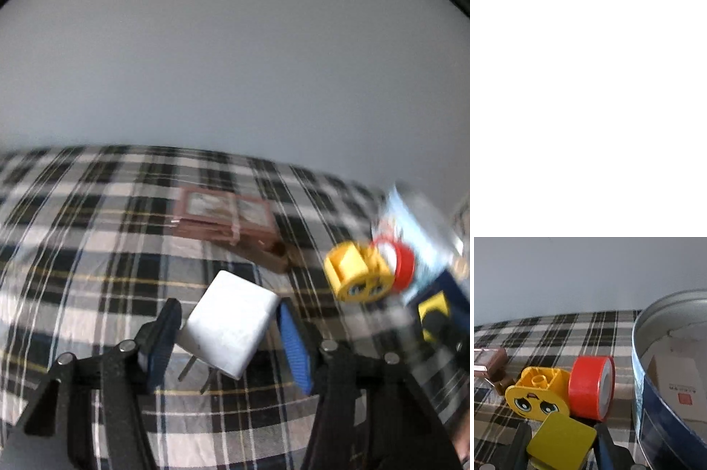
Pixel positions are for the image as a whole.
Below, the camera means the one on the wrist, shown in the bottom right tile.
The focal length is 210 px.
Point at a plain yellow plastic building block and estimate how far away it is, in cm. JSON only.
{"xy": [561, 449], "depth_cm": 10.1}
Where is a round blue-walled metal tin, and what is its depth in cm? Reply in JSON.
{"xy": [668, 447], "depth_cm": 9.8}
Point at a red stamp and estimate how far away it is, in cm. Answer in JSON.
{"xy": [683, 396], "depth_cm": 13.1}
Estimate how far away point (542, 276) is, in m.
0.341
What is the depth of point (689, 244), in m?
0.233
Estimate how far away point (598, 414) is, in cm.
15.7
